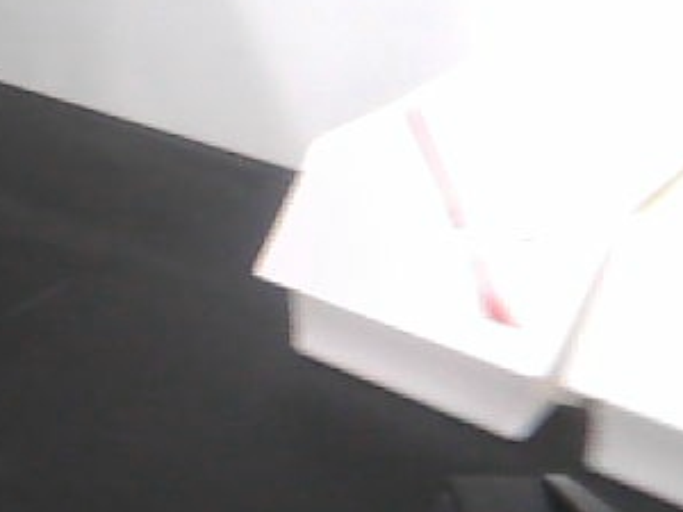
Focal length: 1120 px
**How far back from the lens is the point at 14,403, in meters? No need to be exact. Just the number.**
0.56

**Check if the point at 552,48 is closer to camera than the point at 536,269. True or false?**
false

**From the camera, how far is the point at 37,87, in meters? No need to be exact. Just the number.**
0.99

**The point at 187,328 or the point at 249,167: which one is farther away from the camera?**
point at 249,167

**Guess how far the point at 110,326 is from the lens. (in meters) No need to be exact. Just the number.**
0.64

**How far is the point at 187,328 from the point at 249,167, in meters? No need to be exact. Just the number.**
0.25

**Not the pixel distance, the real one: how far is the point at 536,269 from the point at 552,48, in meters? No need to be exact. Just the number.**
0.18

